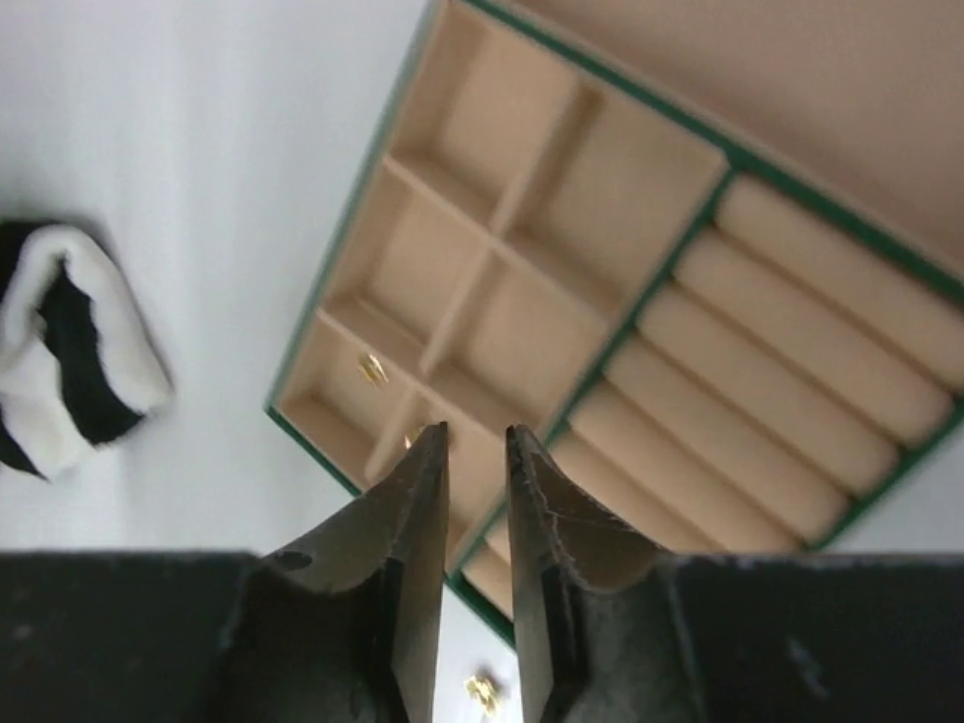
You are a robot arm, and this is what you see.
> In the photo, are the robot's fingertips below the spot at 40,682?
No.
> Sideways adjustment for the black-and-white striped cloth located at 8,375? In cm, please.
left: 24.2
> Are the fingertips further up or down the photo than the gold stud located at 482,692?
Up.
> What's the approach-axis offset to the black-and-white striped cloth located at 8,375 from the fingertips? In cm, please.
12.3
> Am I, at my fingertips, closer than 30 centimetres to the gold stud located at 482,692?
Yes.
